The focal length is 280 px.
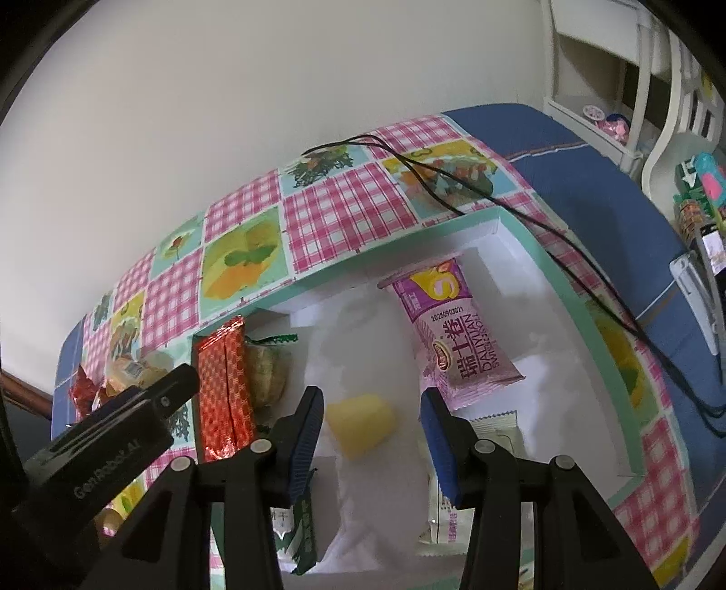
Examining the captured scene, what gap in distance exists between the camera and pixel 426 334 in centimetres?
15.8

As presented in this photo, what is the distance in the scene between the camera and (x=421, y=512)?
0.141 m

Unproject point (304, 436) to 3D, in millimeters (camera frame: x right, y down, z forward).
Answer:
(-21, 39, 86)

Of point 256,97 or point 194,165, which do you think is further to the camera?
point 194,165

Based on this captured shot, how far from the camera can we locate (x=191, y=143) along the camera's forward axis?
274mm

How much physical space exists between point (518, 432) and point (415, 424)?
6.8 centimetres

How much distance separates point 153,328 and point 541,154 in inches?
21.00

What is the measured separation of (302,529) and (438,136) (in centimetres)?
42.1

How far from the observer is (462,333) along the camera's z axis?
0.147 metres

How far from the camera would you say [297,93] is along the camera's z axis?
0.895ft

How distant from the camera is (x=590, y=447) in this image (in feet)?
0.411

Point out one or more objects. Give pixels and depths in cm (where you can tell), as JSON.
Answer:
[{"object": "purple roll pack", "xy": [454, 336], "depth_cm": 14.7}, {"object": "yellow jelly cup", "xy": [361, 425]}, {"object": "pale green-edged pack", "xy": [268, 368], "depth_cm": 19.0}, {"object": "red packet", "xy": [225, 386], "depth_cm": 17.8}]

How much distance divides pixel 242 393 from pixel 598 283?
0.287m

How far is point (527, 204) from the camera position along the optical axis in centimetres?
22.1

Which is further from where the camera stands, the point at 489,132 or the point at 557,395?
the point at 489,132

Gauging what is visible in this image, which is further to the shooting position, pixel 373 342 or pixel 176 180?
pixel 176 180

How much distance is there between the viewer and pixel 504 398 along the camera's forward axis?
0.159 m

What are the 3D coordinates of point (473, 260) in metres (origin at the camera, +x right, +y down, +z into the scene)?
(0.083, -0.047, 0.207)
